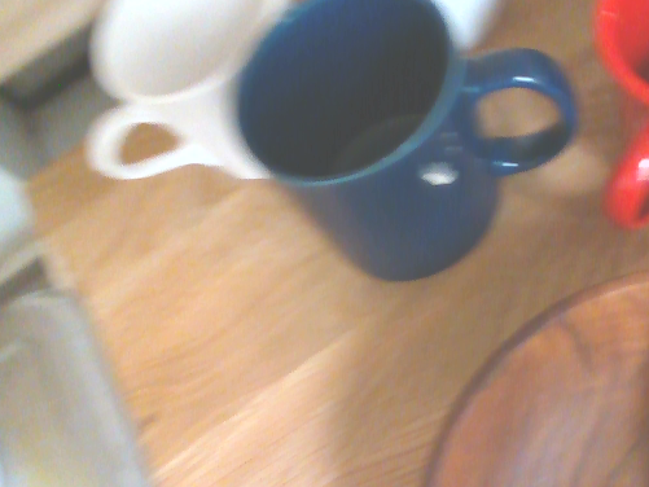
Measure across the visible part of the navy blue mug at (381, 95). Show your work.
Actual size ≈ 11.3 cm
Edge pixels: (289, 11), (497, 201)
Size in pixels = √((497 - 289)² + (201 - 11)²) = 282 px
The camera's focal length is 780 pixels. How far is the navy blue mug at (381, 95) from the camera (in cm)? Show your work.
Depth = focal length · actual size / size in pixels = 780 · 11.3 / 282 = 31.3 cm
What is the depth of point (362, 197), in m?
0.272
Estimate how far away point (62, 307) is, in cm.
39.7
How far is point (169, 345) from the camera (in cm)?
37.1
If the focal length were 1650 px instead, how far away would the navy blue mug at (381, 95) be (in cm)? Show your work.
Depth = focal length · actual size / size in pixels = 1650 · 11.3 / 282 = 66.1 cm
